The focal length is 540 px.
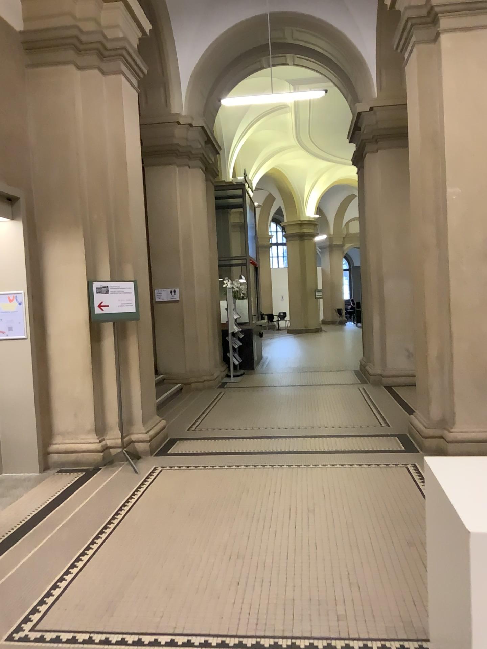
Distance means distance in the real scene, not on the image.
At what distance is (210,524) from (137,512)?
2.05ft

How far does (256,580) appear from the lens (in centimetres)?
301

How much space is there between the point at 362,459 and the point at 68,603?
2.90m

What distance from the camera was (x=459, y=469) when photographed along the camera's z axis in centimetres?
171

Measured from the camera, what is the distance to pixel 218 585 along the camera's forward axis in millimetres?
2971

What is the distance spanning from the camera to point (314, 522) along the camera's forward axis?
3.74 meters

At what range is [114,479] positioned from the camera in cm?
481

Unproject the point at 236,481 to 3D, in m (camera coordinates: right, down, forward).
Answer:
(-0.07, 1.35, 4.59)

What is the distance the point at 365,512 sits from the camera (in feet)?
12.6

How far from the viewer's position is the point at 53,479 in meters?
4.93

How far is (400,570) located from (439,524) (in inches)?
65.1

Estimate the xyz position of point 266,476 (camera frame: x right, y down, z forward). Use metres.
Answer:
(0.19, 1.33, 4.68)

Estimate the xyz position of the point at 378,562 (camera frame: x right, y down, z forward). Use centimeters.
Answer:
(77, 139, 313)

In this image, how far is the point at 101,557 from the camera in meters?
3.35

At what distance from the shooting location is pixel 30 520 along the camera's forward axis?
13.0 ft
